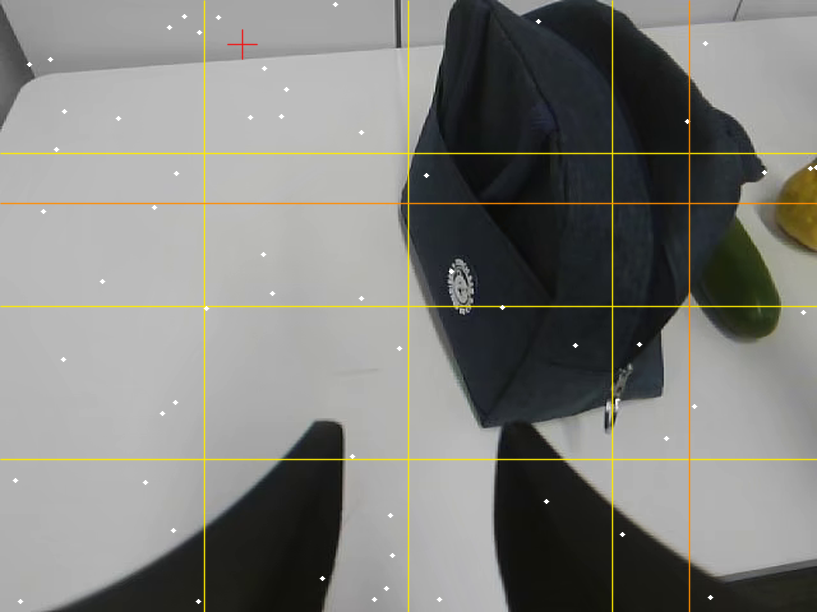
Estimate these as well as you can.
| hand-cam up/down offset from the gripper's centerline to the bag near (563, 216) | 0.005 m up |
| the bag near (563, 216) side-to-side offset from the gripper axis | 0.062 m to the right |
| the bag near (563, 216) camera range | 0.264 m |
